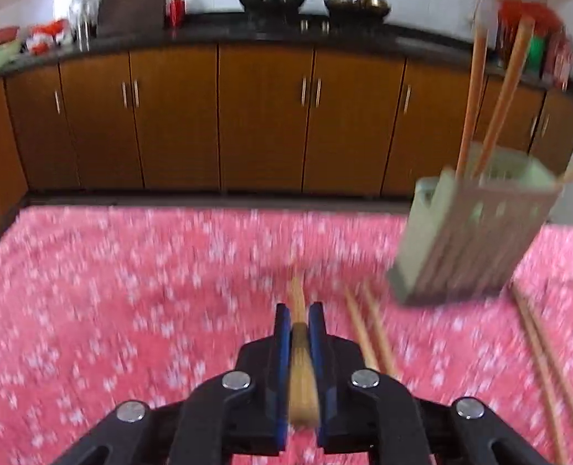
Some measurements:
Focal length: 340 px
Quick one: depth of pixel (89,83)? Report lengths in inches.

47.1 inches

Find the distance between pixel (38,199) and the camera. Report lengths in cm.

152.5 centimetres

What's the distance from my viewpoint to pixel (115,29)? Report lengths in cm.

145.2 centimetres

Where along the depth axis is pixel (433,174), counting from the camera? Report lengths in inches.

60.0 inches

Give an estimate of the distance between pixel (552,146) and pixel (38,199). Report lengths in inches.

111.6 inches

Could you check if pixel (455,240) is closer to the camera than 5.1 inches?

no

